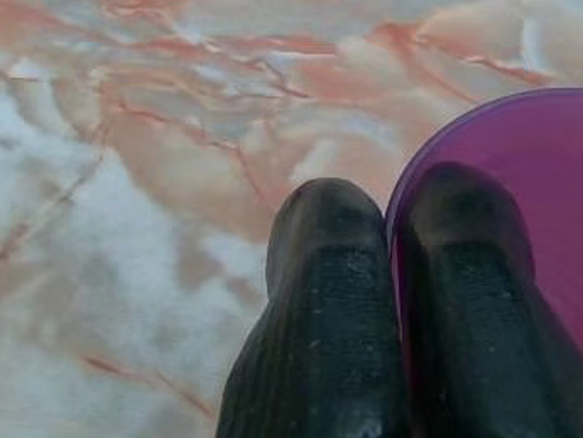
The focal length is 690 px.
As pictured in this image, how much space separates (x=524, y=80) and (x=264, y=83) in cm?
9.8

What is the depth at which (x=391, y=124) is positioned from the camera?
233mm

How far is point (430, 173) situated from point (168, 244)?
0.12 metres

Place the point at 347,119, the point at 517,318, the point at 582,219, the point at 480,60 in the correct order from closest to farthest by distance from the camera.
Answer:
the point at 517,318 → the point at 582,219 → the point at 347,119 → the point at 480,60

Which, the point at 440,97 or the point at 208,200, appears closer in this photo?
the point at 208,200

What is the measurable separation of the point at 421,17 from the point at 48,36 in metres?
0.14

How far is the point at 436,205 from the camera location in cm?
8.8

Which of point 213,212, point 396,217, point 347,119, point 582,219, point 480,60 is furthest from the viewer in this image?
point 480,60

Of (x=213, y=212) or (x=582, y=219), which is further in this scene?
(x=213, y=212)

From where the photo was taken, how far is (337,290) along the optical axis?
0.07 metres

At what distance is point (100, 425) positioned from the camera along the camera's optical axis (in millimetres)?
171

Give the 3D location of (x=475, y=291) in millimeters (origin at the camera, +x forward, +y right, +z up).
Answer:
(68, 18, -7)

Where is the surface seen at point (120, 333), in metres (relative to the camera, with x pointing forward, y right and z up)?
(0.185, -0.044, -0.030)

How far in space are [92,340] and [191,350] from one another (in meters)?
0.03

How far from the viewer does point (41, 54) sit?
0.24 m

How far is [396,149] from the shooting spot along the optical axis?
0.743 ft

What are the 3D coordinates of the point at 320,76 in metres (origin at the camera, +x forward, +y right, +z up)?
(0.245, 0.011, 0.051)

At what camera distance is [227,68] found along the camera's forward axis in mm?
245

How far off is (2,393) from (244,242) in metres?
0.07

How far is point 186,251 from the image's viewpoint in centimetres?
20.0

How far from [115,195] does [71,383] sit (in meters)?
0.06

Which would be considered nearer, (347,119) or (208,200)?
(208,200)

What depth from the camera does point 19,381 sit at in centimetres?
17.6
